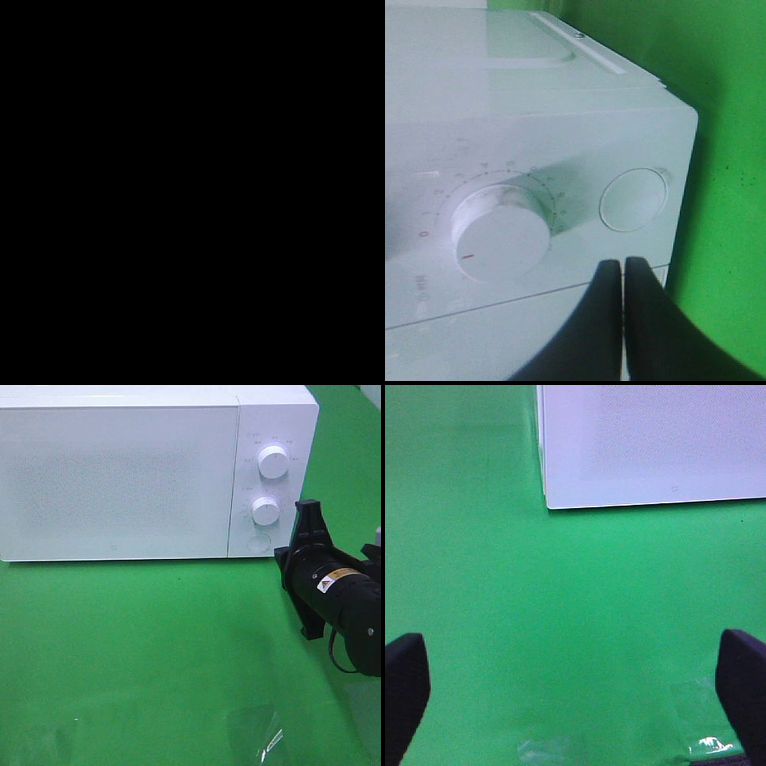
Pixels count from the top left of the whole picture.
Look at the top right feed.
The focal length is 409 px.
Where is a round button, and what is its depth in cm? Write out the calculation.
Location: (634, 200)
Endpoints: (606, 225), (659, 173)
Size in the image = √((659 - 606)² + (225 - 173)²) = 74 px
Actual size ≈ 3.4 cm
Distance from the camera = focal length · actual size / size in the image = 409 · 3.4 / 74 = 18.8 cm
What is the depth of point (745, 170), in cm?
18.6
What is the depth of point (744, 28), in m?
0.183
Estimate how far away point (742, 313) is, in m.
0.191
